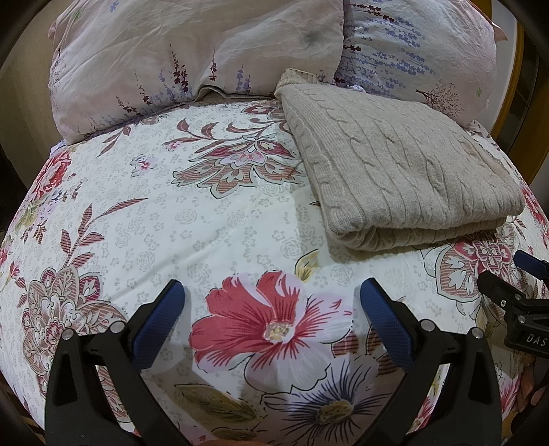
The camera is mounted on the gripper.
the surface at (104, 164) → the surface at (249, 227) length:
20.3 centimeters
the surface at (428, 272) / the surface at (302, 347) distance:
9.6 centimeters
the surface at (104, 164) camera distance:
18.0 centimeters
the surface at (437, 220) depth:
10.6 centimeters
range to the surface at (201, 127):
21.1 centimeters
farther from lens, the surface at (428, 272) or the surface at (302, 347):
The surface at (428, 272)
